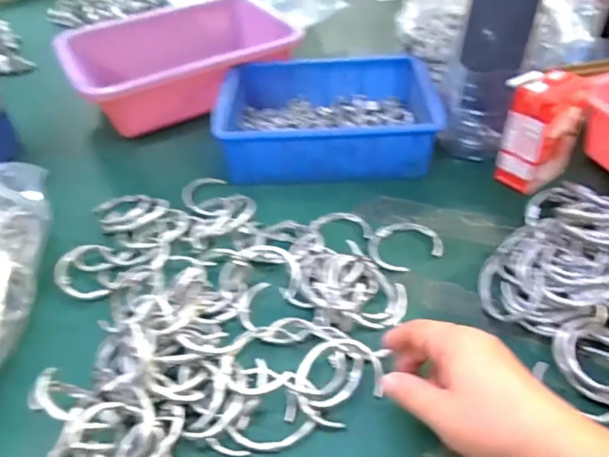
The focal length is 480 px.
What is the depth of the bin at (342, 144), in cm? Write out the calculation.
Opposite edges: (209, 122), (446, 111)
Real span ~ 28.5 cm
Span in the image = sqrt((446 - 209)**2 + (122 - 111)**2) = 237 px
Distance = focal length * real span / span in the image = 480 * 28.5 / 237 = 57.7 cm
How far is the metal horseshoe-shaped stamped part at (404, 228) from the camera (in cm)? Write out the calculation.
Opposite edges: (367, 247), (443, 247)
Real span ~ 7.3 cm
Span in the image = 443 - 367 = 76 px
Distance = focal length * real span / span in the image = 480 * 7.3 / 76 = 46.1 cm
